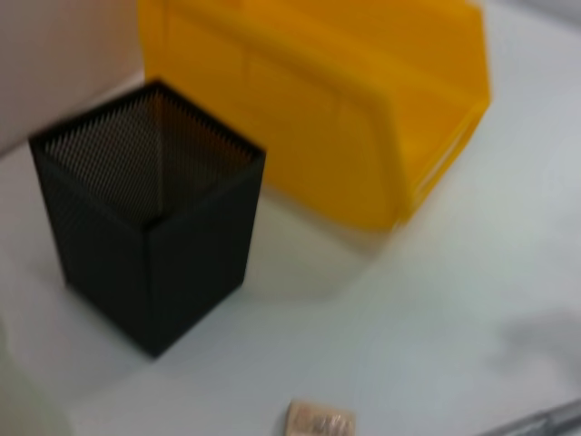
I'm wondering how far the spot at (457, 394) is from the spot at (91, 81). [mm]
319 mm
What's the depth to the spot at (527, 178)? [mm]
428 mm
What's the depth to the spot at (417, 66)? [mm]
401 mm
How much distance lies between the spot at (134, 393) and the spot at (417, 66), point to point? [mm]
289 mm
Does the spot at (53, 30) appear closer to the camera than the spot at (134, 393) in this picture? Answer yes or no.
No
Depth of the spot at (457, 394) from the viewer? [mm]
302 mm
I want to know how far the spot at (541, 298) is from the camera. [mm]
354 mm
